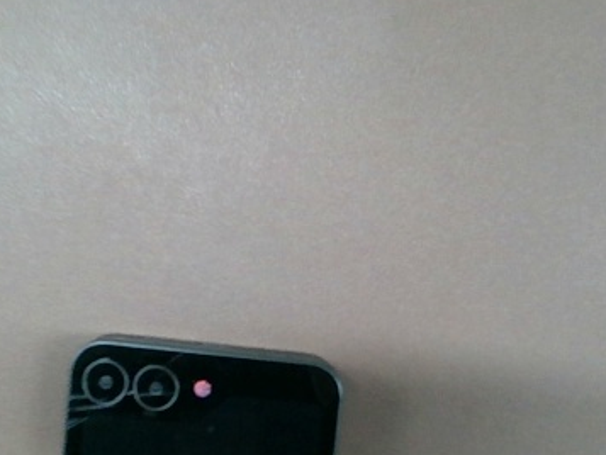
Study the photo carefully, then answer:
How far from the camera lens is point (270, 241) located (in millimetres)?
187

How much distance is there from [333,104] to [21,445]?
13.3 cm

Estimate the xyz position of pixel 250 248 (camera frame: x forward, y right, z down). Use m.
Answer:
(0.186, -0.015, 0.006)

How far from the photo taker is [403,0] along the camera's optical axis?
0.193 m

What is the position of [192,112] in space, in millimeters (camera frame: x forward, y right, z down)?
(187, -31, -32)

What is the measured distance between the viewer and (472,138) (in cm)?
19.2

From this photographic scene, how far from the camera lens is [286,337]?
7.32 inches

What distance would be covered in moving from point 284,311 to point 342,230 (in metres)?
0.028

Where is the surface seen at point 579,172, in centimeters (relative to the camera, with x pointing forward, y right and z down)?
(19.4, 7.7, -1.5)

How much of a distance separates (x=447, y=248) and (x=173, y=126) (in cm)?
8.5

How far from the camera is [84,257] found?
18.3 centimetres

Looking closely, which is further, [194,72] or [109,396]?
[194,72]

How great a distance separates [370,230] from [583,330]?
66 mm

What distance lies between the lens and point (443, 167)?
191mm

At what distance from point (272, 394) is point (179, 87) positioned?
0.090 meters

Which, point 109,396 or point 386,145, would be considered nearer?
point 109,396

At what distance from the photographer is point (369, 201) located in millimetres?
189

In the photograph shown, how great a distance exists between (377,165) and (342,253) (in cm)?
2.7

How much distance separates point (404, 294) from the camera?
7.43 inches

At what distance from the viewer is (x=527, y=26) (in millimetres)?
195
